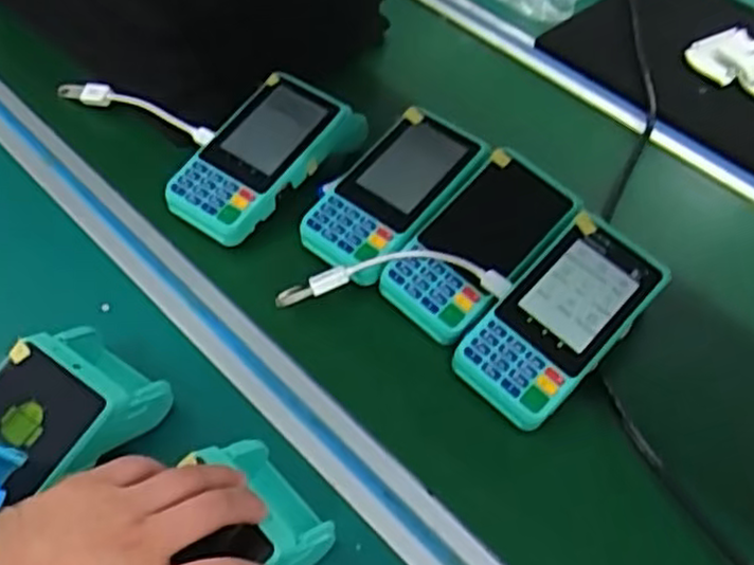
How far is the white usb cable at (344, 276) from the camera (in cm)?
54.4
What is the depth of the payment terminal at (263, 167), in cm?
60.5
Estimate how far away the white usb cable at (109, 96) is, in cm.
64.4
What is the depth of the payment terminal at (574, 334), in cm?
50.9
